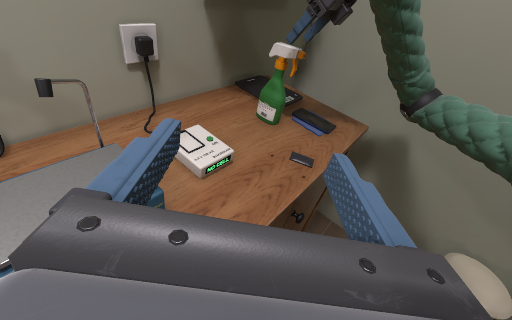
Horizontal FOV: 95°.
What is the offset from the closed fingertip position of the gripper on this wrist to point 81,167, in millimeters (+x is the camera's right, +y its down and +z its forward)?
(-274, 18, 213)

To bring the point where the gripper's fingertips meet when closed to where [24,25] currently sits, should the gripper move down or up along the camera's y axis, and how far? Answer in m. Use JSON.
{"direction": "up", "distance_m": 0.223}

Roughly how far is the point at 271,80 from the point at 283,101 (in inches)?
2.64

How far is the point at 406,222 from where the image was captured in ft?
3.86

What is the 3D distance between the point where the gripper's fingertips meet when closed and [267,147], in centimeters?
47.6

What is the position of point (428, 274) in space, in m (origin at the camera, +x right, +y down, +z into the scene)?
(0.048, 0.032, 0.065)

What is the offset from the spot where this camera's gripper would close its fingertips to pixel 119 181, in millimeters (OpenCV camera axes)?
(-51, 14, -67)

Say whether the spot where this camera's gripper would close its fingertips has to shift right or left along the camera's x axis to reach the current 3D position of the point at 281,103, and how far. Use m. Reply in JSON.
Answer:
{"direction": "right", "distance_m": 0.072}

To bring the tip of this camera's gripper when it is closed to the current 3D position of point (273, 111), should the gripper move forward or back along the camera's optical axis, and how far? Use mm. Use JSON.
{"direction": "forward", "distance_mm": 530}

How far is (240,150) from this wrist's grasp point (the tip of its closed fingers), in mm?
445

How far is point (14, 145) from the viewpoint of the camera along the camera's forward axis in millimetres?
469

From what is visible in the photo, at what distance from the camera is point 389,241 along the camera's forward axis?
0.09 m

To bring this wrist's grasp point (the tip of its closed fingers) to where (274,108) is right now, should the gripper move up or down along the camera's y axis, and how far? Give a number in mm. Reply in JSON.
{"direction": "up", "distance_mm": 143}

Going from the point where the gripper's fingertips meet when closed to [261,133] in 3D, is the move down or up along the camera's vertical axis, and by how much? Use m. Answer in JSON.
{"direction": "up", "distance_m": 0.070}

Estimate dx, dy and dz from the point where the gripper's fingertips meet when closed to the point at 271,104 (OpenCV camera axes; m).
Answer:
(0.044, -0.154, 0.521)

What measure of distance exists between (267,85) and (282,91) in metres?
0.05

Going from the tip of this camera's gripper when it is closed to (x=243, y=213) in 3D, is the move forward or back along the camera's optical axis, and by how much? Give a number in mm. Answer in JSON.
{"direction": "forward", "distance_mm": 299}

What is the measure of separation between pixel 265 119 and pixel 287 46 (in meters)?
0.21

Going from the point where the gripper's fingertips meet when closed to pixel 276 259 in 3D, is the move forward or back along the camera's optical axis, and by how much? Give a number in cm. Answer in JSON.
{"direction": "back", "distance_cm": 9.4}

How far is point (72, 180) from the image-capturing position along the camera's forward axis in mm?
345
